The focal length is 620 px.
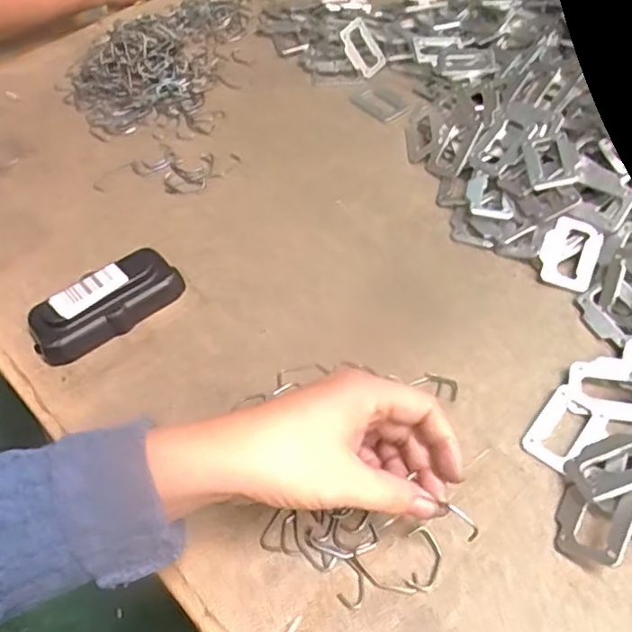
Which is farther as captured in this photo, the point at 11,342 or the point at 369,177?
the point at 369,177

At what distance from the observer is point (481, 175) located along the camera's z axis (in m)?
0.504

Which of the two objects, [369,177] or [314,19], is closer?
[369,177]

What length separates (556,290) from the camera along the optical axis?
0.448 m

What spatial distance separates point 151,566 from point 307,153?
37.6 cm

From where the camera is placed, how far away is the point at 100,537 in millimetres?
273

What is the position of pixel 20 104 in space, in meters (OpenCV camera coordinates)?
(-0.298, -0.213, 0.621)

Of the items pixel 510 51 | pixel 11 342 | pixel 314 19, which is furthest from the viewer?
pixel 314 19

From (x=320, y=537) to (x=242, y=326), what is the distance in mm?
158

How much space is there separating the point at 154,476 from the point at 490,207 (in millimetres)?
341

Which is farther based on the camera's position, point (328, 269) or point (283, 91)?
point (283, 91)

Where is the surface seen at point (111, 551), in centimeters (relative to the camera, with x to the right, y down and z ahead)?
(-9.4, 10.8, 28.2)

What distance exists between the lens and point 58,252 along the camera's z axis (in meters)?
0.483

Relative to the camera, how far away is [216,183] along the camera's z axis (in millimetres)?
540

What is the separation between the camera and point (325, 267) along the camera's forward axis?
1.562 feet

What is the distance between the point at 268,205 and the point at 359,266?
99mm

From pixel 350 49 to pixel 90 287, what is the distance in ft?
1.201

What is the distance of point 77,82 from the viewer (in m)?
0.642

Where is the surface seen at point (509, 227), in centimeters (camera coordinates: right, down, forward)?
(14.9, -6.8, 47.4)

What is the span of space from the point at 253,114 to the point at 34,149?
0.672 ft

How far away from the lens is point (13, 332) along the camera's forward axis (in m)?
0.442

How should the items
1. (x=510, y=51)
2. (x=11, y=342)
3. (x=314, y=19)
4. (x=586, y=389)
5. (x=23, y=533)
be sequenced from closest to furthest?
1. (x=23, y=533)
2. (x=586, y=389)
3. (x=11, y=342)
4. (x=510, y=51)
5. (x=314, y=19)

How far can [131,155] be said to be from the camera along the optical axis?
56.3 centimetres
